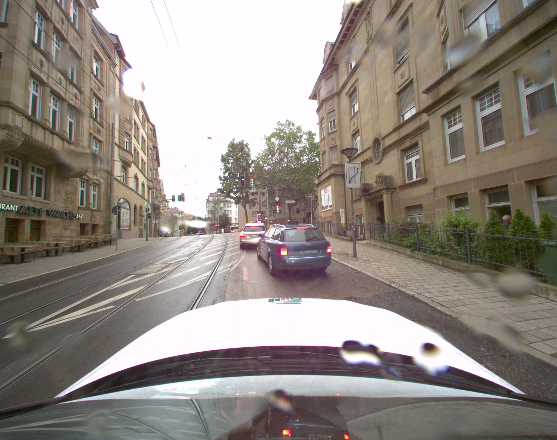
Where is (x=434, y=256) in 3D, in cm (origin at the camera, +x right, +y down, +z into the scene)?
(483, 118, 664)

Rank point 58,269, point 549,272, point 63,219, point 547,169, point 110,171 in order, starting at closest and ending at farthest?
point 549,272, point 547,169, point 58,269, point 63,219, point 110,171

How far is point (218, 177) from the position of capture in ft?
181

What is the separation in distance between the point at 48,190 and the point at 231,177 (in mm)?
40191

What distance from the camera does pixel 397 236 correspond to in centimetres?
964

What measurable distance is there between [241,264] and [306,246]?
3.20 meters

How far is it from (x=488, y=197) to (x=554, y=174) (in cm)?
167

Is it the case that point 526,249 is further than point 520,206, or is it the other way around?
point 520,206

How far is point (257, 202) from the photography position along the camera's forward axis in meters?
64.3

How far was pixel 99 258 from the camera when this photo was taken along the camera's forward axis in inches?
425

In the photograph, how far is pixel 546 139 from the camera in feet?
17.6

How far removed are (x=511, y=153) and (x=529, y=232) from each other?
301cm

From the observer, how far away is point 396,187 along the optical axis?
39.5 ft

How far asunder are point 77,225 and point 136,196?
522 inches

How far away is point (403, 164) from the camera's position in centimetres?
1162

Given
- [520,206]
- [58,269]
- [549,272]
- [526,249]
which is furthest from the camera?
[58,269]

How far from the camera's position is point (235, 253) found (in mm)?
10230

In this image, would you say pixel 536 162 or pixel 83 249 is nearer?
pixel 536 162

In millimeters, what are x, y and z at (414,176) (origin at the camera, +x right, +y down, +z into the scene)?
(7013, -2202, 11031)

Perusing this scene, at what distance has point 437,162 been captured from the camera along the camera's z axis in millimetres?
8434

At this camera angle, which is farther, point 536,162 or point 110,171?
point 110,171

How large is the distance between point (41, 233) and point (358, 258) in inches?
661

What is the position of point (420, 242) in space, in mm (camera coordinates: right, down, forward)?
(5139, 854, 7785)
